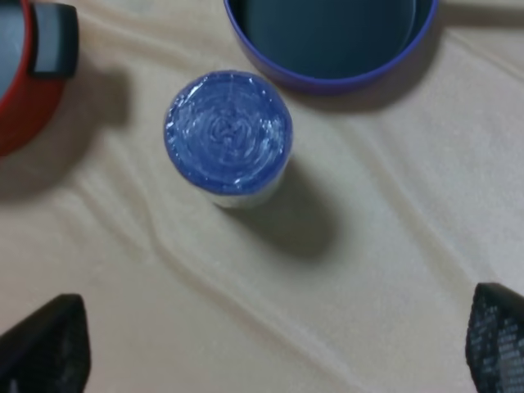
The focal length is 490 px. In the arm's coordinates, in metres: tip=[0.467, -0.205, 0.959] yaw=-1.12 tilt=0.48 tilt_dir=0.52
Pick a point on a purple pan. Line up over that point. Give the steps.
Purple pan: at (317, 47)
Where the gripper would land: (277, 270)
Error right in the image ≈ 0.030 m
Error up in the image ≈ 0.158 m
Image right, in the arm's axes = (cos(yaw), sin(yaw)) = (cos(-1.12), sin(-1.12)) = (0.436, -0.900)
Image up, in the arm's axes = (-sin(yaw), cos(yaw)) = (0.900, 0.436)
Move = error right * image right + error up * image up = 0.030 * (0.436, -0.900) + 0.158 * (0.900, 0.436) = (0.155, 0.042) m
New position = tip + move = (0.467, -0.205) + (0.155, 0.042) = (0.622, -0.163) m
Distance to move = sqrt(0.155^2 + 0.042^2) = 0.161 m
Lined up before moving (within 0.02 m)? 0.161 >= 0.02, so no
